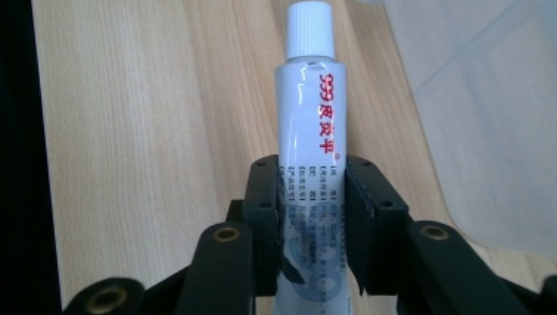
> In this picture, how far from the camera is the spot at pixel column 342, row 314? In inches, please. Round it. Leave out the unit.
3
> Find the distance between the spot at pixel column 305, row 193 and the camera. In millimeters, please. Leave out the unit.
88
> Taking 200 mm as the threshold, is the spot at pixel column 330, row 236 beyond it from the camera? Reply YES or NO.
NO
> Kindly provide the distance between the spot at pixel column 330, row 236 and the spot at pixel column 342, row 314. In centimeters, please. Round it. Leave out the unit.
2
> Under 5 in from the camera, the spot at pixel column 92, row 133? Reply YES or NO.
NO
